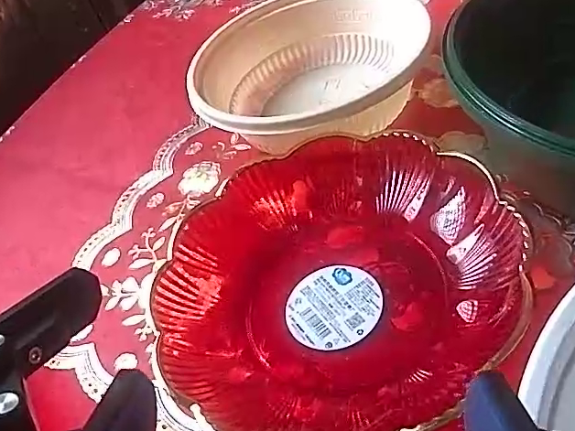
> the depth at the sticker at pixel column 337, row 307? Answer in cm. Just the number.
24.6
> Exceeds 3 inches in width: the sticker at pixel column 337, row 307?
No.
